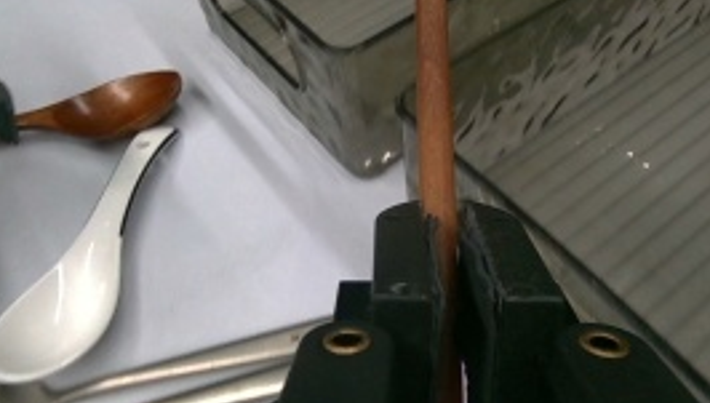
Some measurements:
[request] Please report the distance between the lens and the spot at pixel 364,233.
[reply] 24.8 cm.
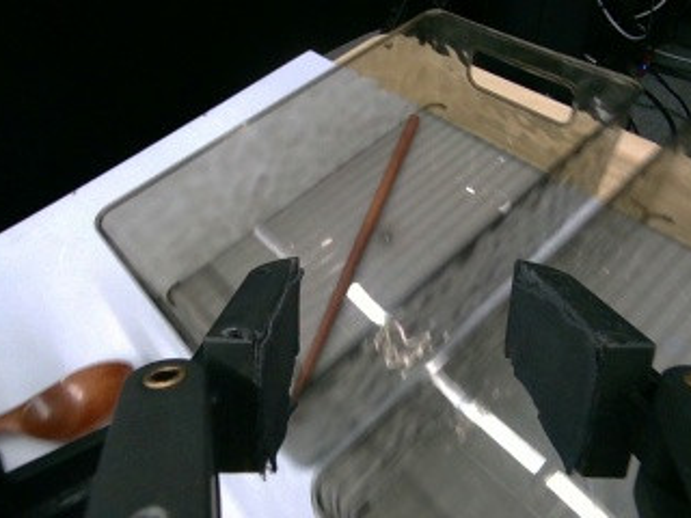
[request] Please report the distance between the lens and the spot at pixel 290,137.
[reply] 30.4 cm.
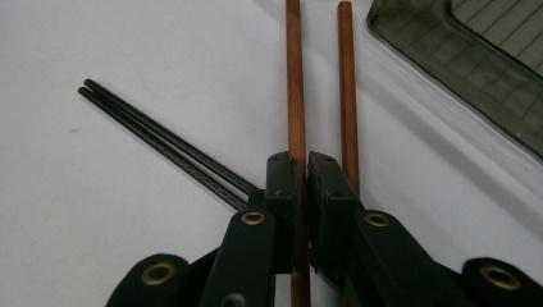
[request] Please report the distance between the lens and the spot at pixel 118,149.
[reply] 13.1 cm.
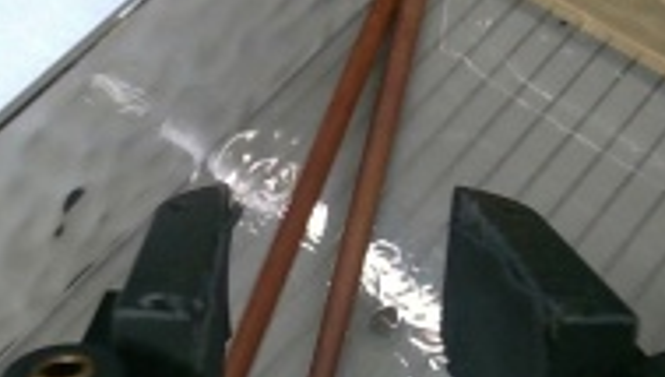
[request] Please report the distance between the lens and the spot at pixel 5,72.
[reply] 25.7 cm.
